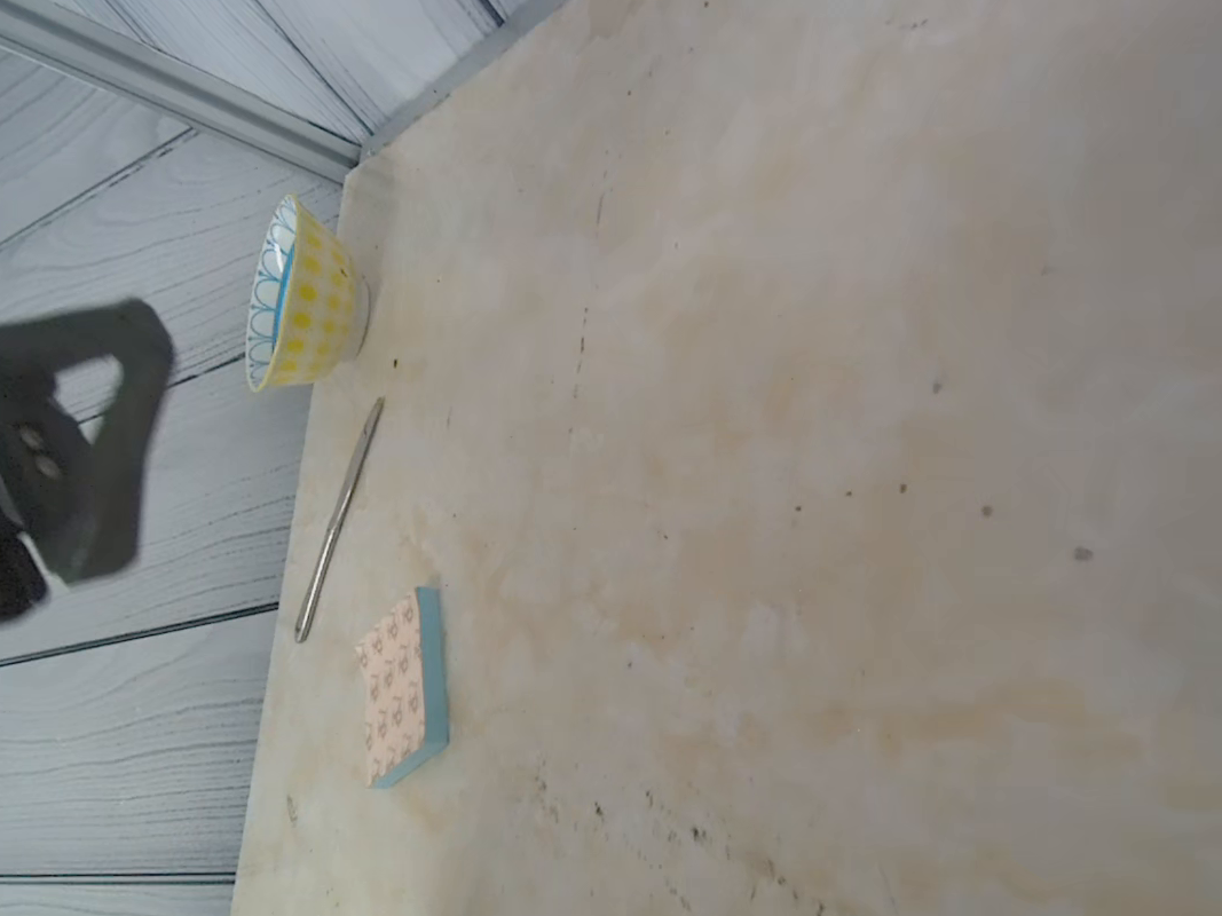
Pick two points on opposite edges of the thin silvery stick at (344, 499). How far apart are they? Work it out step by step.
True span ≈ 18.9 cm
Opposite edges: (297, 642), (378, 398)
Apparent span = √((378 − 297)² + (642 − 398)²) = 257 px
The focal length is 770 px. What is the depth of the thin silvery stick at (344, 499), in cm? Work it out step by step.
Depth = focal length × true span / apparent span = 770 × 18.9 / 257 = 56.6 cm
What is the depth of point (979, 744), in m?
0.17
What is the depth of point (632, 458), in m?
0.28
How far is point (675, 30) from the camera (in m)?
0.30
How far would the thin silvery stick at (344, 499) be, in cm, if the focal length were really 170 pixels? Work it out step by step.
Depth = focal length × true span / apparent span = 170 × 18.9 / 257 = 12.5 cm
